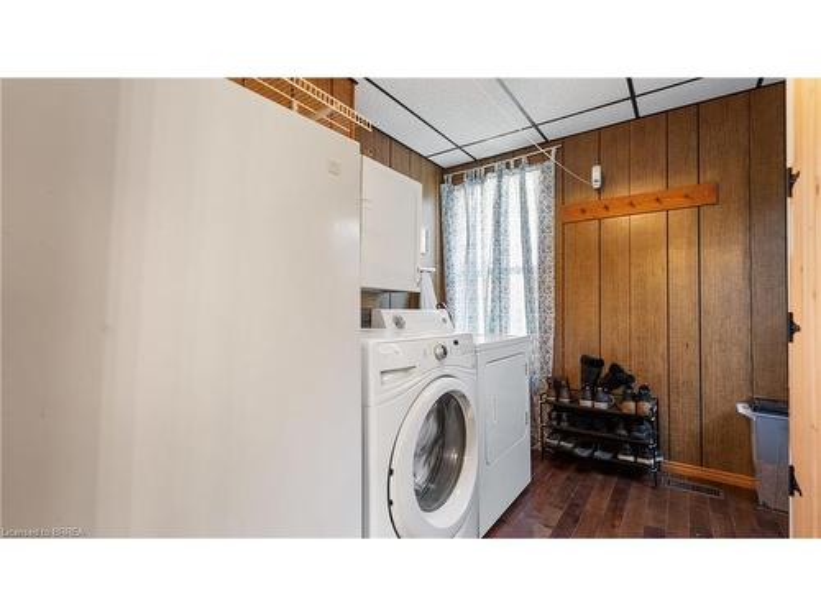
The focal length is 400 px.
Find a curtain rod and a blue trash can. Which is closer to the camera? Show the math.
Curtain rod: pixel (508, 160), depth ≈ 307.0 cm
Blue trash can: pixel (770, 450), depth ≈ 211.1 cm
Depths: 211.1 < 307.0
Closer to the camera: blue trash can
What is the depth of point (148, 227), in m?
0.909
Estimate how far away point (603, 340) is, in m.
2.747
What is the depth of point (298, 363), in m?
1.102
